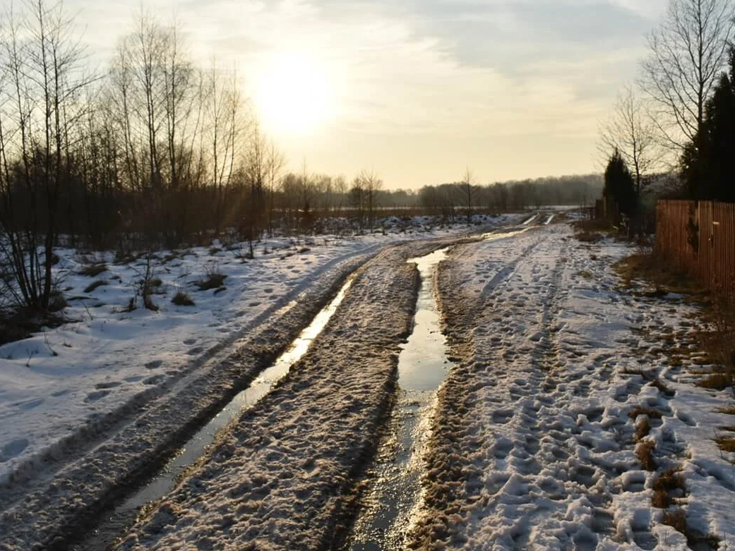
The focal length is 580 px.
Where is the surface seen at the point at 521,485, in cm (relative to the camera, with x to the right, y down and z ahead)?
(117, 159, 437)

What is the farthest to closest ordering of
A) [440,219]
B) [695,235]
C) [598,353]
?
[440,219]
[695,235]
[598,353]

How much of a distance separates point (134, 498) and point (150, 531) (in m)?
0.63

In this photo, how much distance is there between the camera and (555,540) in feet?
11.9

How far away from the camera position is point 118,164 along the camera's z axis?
3246 cm

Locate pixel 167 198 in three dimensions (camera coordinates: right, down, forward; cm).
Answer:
(-900, -348, 2629)

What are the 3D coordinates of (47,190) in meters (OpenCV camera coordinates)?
(-6.27, -1.68, 11.52)

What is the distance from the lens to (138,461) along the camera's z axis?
5124mm

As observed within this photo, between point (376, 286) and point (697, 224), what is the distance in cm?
738

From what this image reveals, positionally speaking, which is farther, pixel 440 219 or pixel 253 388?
pixel 440 219

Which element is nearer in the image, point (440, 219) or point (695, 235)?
point (695, 235)

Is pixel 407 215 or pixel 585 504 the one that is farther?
pixel 407 215

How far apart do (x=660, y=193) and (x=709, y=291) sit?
67.1 ft

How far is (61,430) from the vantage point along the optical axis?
5570mm

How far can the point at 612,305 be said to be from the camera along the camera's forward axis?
35.3ft

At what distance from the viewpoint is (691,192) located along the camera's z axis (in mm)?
14069

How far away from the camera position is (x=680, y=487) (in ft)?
13.7

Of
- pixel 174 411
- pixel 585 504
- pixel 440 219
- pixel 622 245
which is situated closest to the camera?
pixel 585 504

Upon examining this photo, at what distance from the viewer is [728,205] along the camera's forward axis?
10.3 metres

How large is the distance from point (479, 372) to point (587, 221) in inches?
1331

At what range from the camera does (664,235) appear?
53.5 ft

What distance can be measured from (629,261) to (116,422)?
49.0 ft

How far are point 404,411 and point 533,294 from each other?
22.4ft
